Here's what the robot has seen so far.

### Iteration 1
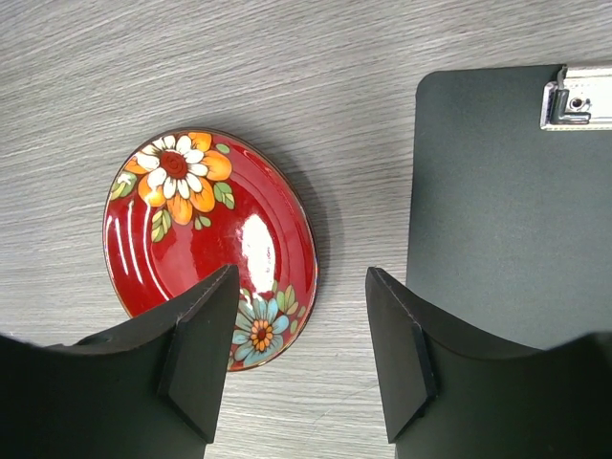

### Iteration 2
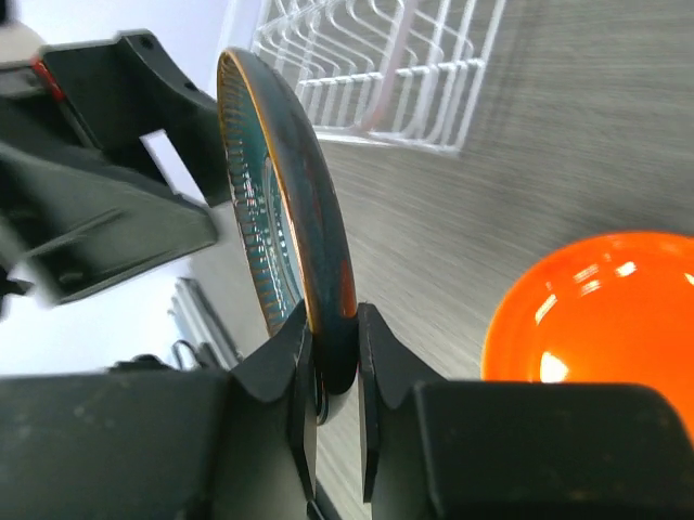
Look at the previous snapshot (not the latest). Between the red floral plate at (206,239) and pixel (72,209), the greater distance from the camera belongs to pixel (72,209).
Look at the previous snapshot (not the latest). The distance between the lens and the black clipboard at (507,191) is 19.0 cm.
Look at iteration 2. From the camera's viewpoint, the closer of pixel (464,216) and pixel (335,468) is pixel (464,216).
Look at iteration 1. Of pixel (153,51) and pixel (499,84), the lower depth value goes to pixel (499,84).
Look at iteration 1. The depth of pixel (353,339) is 23.4 cm.
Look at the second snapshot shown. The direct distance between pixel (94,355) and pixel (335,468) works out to 64.4 cm.
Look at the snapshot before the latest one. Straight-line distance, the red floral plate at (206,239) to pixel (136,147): 8.4 cm.
